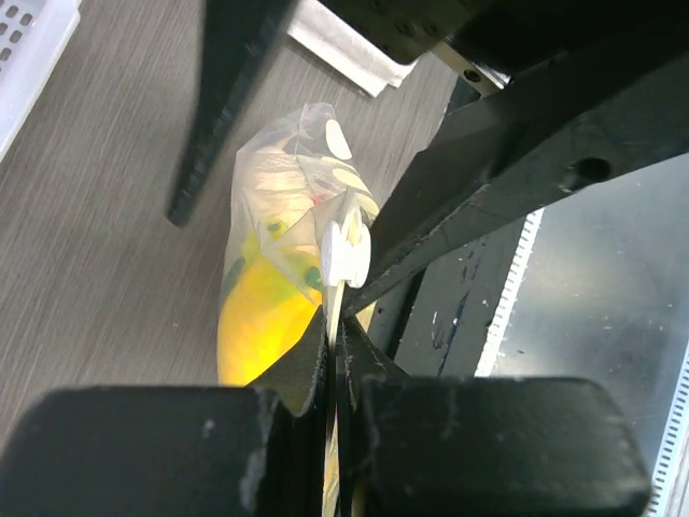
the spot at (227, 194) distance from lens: 14.9 in
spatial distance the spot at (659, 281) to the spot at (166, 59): 27.0 in
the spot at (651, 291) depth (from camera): 23.6 in
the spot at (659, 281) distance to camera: 23.8 in
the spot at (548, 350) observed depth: 20.7 in
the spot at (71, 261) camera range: 13.3 in
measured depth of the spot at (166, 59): 14.1 in
